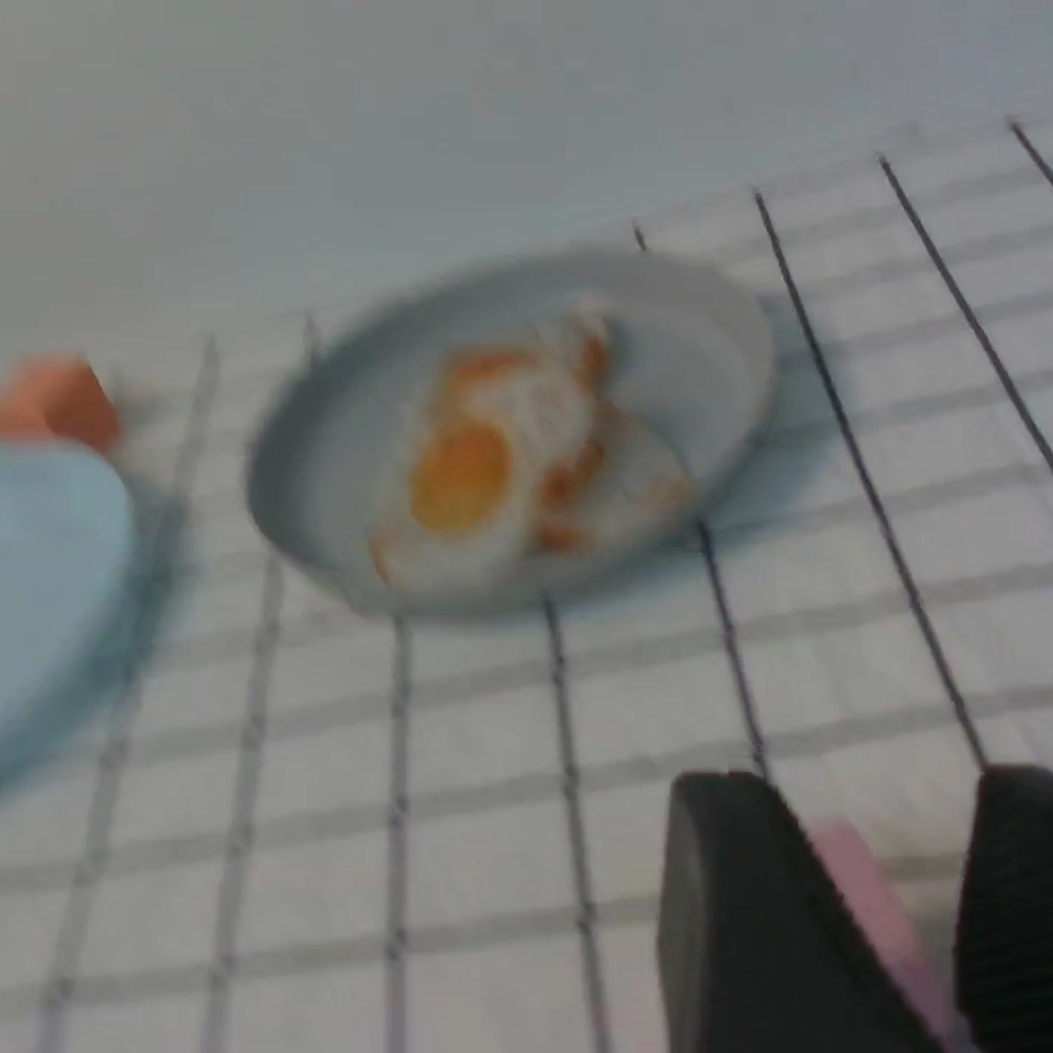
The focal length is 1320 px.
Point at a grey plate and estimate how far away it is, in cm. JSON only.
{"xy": [693, 345], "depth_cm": 47.6}
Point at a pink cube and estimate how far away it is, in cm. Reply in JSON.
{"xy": [50, 404], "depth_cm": 55.1}
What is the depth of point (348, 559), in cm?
45.4
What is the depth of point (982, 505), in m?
0.375
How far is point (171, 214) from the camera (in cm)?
60.0
